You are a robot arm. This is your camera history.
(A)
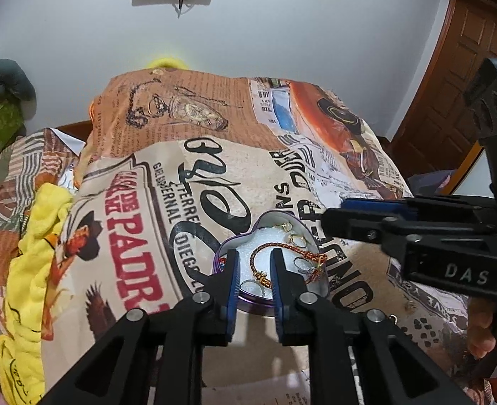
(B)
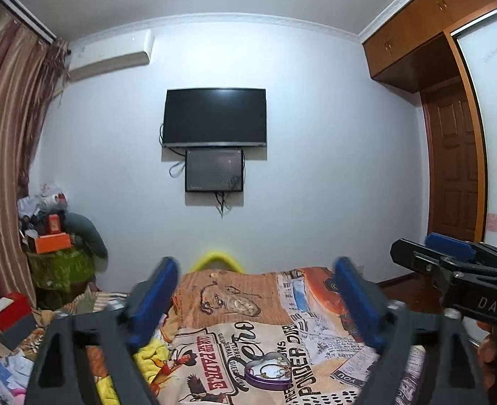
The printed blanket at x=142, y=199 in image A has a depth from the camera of 210 millimeters.
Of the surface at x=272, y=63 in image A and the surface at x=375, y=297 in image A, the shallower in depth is the surface at x=375, y=297 in image A.
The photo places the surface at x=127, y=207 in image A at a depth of 200 millimeters.
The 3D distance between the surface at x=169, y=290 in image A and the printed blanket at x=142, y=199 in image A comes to 99 millimeters.
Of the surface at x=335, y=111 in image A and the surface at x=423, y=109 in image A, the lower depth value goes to the surface at x=335, y=111 in image A.
